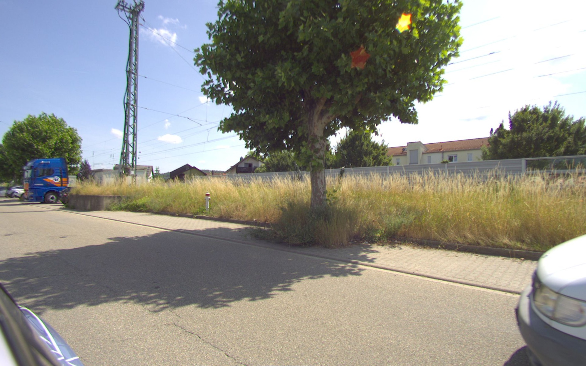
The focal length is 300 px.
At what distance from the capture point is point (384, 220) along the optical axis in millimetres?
8740

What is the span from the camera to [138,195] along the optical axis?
1977 cm

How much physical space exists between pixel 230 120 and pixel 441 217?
21.7 feet

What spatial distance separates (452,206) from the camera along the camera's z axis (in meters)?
8.33

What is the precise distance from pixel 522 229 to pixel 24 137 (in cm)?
3865

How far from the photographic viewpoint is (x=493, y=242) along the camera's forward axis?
22.0 feet

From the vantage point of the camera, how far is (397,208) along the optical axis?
8955 mm

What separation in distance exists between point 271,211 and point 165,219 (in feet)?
22.1

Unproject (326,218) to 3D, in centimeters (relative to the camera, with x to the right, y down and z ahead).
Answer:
(99, 92, 793)

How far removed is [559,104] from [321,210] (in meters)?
28.7

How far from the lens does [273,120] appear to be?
750 cm

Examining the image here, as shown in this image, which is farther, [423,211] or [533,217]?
[423,211]

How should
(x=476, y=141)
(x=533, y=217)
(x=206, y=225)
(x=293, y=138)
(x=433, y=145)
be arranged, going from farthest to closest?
(x=433, y=145) > (x=476, y=141) > (x=206, y=225) > (x=293, y=138) > (x=533, y=217)

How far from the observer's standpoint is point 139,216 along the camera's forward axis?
16723 mm

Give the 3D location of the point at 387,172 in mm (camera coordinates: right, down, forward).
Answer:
(9181, -868, 28314)

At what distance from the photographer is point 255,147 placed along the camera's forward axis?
9.69 metres

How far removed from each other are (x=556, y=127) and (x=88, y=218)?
107 feet

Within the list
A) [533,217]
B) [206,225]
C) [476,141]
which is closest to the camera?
[533,217]

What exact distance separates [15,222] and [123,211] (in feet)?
16.4

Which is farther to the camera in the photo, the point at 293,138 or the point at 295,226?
the point at 293,138

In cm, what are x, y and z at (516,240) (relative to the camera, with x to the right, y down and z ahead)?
(498, 124, 665)

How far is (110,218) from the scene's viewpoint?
51.0ft

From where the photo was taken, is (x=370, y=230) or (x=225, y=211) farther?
(x=225, y=211)
